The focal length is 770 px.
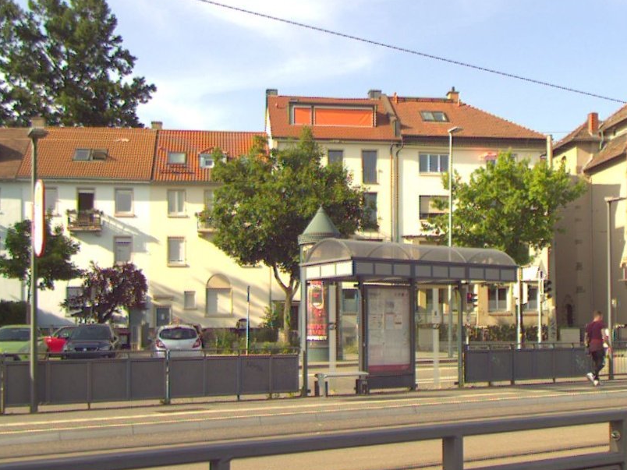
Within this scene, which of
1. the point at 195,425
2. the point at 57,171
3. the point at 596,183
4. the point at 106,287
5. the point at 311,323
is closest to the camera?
the point at 195,425

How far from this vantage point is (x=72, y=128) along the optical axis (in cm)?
5186

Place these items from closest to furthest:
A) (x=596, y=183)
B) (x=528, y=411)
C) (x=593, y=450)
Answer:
(x=593, y=450)
(x=528, y=411)
(x=596, y=183)

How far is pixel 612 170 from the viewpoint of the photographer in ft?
176

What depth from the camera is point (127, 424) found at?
10.5 metres

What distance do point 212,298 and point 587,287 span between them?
2764 centimetres

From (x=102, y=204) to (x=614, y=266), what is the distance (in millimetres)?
34273

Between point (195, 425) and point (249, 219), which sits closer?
point (195, 425)

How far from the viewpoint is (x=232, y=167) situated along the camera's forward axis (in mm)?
40068

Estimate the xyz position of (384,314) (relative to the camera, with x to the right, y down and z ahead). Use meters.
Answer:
(1.51, 1.65, 16.53)

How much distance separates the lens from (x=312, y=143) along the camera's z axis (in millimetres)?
40604

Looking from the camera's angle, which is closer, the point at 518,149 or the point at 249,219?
the point at 249,219

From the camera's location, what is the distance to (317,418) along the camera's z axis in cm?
1160

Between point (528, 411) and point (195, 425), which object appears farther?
point (528, 411)

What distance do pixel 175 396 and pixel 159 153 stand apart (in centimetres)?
3793

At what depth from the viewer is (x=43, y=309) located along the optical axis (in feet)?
154

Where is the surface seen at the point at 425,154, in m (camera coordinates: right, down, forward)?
(7.63, -5.22, 53.35)

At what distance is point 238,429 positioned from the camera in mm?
10803

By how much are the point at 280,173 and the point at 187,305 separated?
580 inches

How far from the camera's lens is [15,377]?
41.1 feet

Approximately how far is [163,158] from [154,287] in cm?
802

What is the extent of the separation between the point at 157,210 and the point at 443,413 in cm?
3788

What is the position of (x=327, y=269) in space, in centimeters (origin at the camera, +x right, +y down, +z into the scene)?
(26, 64, 1465)
